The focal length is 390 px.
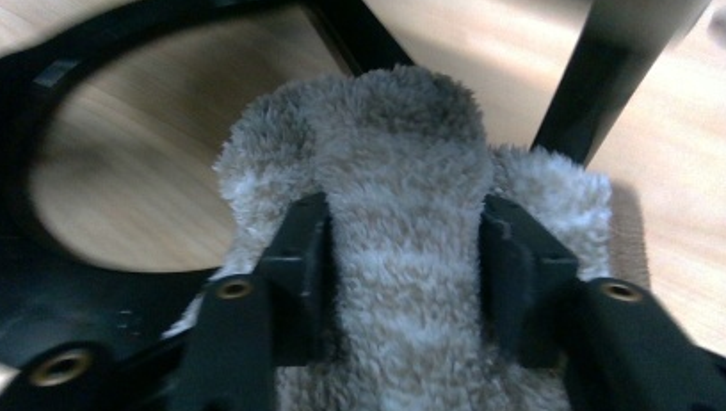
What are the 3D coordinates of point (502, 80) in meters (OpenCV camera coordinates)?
(0.077, -0.068, 0.212)

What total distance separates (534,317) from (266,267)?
5.1 cm

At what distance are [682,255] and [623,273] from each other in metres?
0.027

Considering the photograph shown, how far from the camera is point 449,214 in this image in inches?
3.53

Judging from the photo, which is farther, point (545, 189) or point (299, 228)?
point (545, 189)

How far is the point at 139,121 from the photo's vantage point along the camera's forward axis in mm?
202

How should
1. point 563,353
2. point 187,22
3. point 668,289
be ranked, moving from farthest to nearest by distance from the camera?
point 187,22 → point 668,289 → point 563,353

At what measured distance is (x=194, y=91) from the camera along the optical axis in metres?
0.215

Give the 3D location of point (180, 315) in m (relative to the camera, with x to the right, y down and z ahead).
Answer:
(-0.060, 0.037, 0.127)

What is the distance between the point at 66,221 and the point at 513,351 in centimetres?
18.4

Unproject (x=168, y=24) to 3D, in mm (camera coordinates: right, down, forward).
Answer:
(-125, -117, 247)

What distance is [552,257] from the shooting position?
0.232 ft

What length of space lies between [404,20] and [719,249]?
0.204m

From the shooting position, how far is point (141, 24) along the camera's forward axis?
0.242m

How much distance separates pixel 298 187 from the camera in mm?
103

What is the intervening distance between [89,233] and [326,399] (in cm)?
14.0

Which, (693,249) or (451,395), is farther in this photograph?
(693,249)

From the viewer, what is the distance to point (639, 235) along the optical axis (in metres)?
0.153

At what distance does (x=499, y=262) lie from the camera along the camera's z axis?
0.272 ft

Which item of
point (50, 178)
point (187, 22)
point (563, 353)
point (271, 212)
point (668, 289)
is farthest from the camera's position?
point (187, 22)

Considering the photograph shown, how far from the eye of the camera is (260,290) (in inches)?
2.68

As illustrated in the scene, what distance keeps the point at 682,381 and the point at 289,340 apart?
2.32 inches

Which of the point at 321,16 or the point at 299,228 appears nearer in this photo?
the point at 299,228
